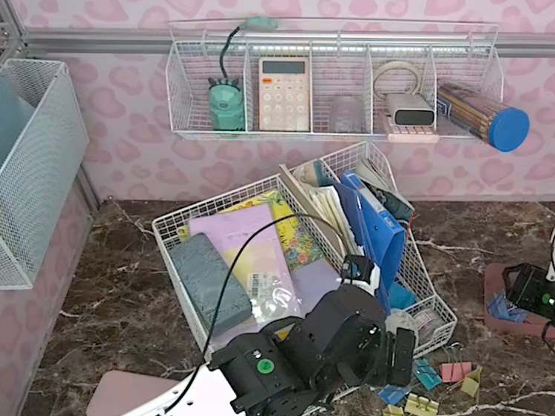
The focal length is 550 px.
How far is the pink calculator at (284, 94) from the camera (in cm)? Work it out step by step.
True size ≈ 13.2 cm
Endpoints: (284, 55), (284, 132)
Apparent size = 132 − 55 = 77 px
Distance from the camera = focal length × true size / apparent size = 550 × 13.2 / 77 = 94.3 cm
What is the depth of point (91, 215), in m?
1.267
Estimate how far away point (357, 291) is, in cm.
56.6
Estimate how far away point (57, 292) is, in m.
1.136
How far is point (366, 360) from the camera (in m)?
0.631
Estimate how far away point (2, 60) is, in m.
0.896
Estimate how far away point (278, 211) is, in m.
0.933
